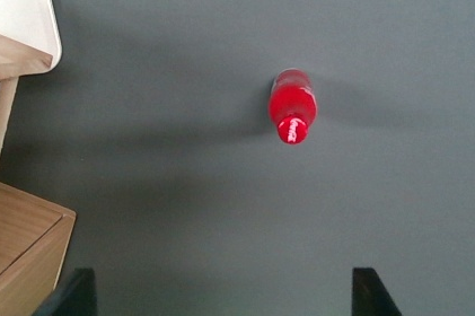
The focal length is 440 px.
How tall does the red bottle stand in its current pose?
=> It's 7.4 in tall.
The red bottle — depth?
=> 16.8 in, roughly.
